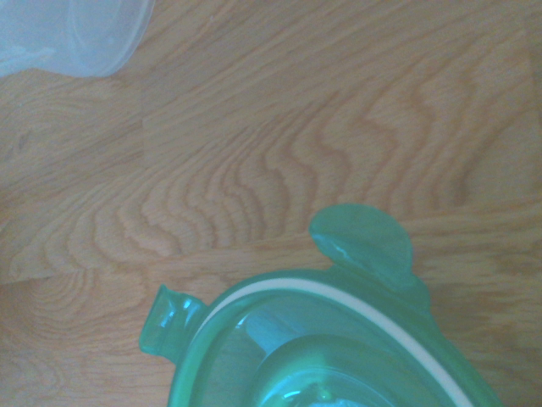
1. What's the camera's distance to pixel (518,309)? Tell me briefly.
The camera is 5.8 in from pixel (518,309).
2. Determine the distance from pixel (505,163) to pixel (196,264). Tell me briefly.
I'd say 5.8 in.
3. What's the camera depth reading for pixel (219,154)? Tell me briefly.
Pixel (219,154) sits about 9.4 in away.
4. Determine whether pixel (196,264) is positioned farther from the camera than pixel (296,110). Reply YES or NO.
YES
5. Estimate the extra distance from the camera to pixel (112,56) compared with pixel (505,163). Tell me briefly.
5.6 in farther.
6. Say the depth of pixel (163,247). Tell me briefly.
Approximately 10.5 in.
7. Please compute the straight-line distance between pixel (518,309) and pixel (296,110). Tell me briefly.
4.2 in or so.
